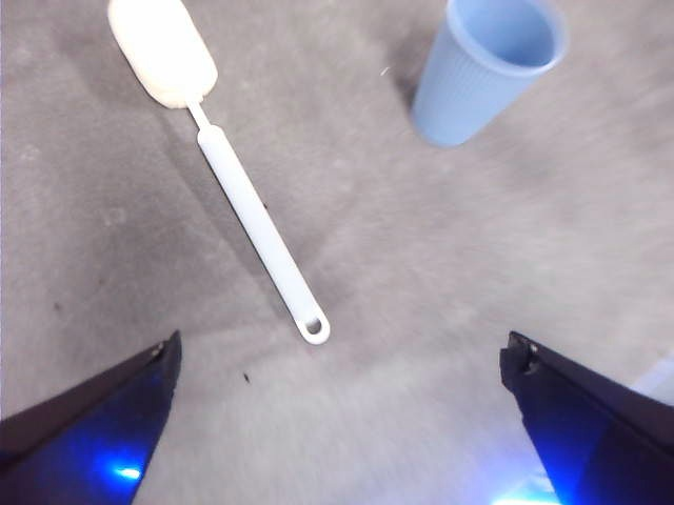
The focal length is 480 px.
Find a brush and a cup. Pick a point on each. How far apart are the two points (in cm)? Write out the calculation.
Brush: pixel (254, 205), depth: about 32.2 cm
Cup: pixel (487, 68), depth: about 30.4 cm
Offset in the image plane: about 17.3 cm
Depth offset = 32.2 - 30.4 = 1.8 cm
Distance = sqrt(offset in the image plane^2 + depth offset^2) = sqrt(17.3^2 + 1.8^2) = 17.4 cm
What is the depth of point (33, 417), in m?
0.069
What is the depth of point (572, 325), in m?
0.365
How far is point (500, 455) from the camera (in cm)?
8.5
